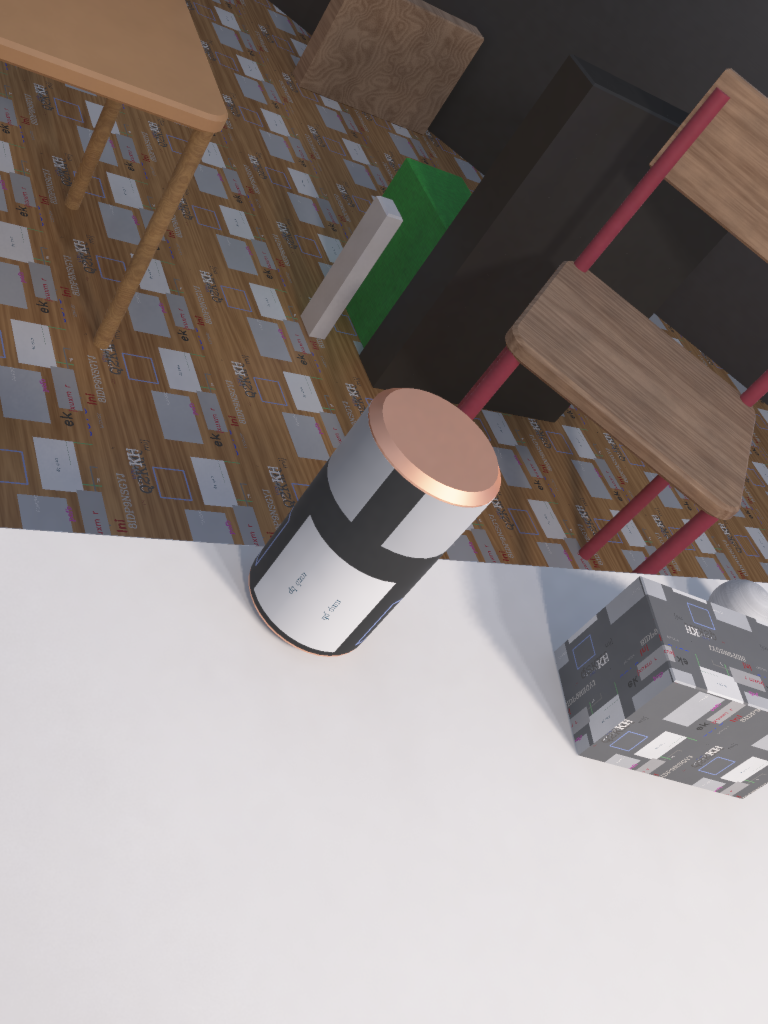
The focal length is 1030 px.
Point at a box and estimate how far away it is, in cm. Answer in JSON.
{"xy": [671, 689], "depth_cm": 49.9}
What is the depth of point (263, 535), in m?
1.644
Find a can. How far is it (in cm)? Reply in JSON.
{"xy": [373, 521], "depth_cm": 42.5}
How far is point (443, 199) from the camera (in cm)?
205.4
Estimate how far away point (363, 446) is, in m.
0.420
